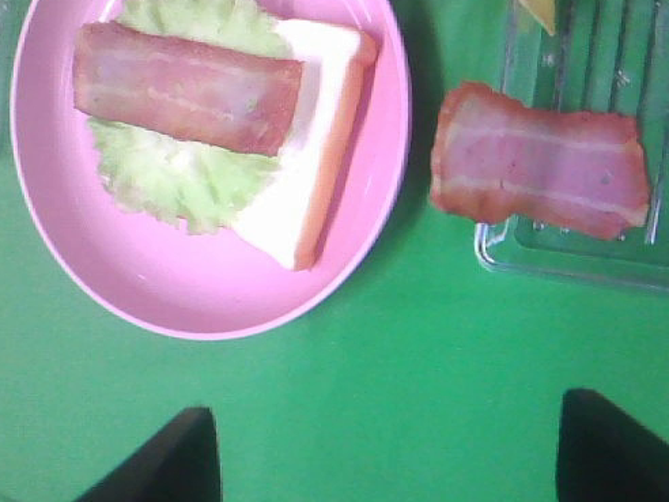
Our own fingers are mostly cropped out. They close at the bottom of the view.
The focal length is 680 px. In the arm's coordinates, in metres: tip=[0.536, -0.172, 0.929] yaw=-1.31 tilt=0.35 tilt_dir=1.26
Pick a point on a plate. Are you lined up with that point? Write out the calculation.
Plate: pixel (180, 285)
Going straight down, the gripper lands at: (505, 288)
Error right in the picture ≈ -0.162 m
Error up in the picture ≈ -0.010 m
Picture right, in the arm's axes = (cos(yaw), sin(yaw)) = (cos(-1.31), sin(-1.31)) = (0.258, -0.966)
Picture up, in the arm's axes = (-sin(yaw), cos(yaw)) = (0.966, 0.258)
Move = error right × picture right + error up × picture up = -0.162 × (0.258, -0.966) + (-0.010) × (0.966, 0.258) = (-0.051, 0.154) m
New position = tip + move = (0.536, -0.172) + (-0.051, 0.154) = (0.485, -0.018) m
Distance to move = √((-0.051)² + 0.154²) = 0.162 m
Lined up (within 0.02 m)? 0.162 ≥ 0.02, so no
